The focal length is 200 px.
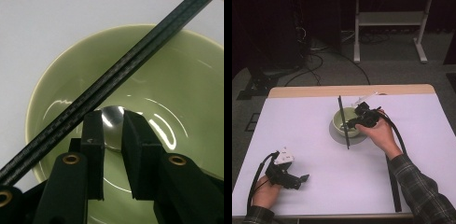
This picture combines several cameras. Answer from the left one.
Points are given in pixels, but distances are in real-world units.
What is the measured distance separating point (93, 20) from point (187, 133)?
167mm

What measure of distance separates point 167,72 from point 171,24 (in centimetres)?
3.5

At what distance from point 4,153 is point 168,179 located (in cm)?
15.2

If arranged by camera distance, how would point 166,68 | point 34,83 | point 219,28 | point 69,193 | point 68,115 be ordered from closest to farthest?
1. point 69,193
2. point 68,115
3. point 166,68
4. point 34,83
5. point 219,28

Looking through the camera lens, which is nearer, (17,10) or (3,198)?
(3,198)

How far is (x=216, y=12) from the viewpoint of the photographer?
0.237 m

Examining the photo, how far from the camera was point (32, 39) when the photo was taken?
22.7 cm

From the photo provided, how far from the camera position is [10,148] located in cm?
16.9

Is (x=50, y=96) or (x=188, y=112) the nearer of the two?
(x=50, y=96)

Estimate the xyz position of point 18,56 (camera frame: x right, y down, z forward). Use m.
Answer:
(-0.105, -0.062, 0.216)

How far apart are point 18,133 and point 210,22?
0.229 meters

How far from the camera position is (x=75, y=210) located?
0.159ft

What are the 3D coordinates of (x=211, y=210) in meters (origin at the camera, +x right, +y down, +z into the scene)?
(0.023, 0.023, 0.050)

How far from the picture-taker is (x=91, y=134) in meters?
0.079

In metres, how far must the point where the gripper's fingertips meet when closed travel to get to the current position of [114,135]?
0.033

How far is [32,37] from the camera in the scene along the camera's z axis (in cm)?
22.9

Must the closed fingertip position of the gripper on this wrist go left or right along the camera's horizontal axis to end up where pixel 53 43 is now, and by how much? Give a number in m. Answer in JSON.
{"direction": "left", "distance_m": 0.064}

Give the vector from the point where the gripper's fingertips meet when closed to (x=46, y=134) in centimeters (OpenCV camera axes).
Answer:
(-2.7, 0.4, -2.4)

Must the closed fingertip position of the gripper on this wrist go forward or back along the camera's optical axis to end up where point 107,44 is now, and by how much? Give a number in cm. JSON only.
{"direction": "forward", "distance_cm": 2.4}

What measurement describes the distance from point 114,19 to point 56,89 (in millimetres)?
149

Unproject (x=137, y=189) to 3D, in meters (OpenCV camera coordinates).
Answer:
(0.009, 0.029, 0.076)

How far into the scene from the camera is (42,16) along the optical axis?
0.245 metres

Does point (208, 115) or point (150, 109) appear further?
point (150, 109)

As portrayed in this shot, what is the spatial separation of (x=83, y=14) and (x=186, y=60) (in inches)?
6.27

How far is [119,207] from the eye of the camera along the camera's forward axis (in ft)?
0.434

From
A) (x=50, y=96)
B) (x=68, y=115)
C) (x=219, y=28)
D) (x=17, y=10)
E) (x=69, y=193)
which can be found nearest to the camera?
(x=69, y=193)

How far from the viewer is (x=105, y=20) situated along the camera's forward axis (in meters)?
0.237
